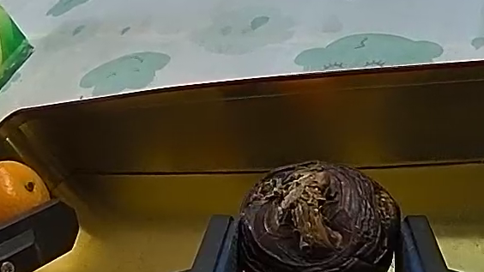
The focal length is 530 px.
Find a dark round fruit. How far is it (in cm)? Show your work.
Location: (317, 231)
Endpoints: (240, 226), (393, 251)
Apparent size = √((393 − 240)² + (251 − 226)²) = 155 px
Physical size ≈ 3.3 cm
Depth = focal length × physical size / apparent size = 530 × 3.3 / 155 = 11.3 cm
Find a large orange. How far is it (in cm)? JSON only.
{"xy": [7, 188], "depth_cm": 15.6}
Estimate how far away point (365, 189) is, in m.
0.115
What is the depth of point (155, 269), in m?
0.192
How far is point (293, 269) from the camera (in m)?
0.104
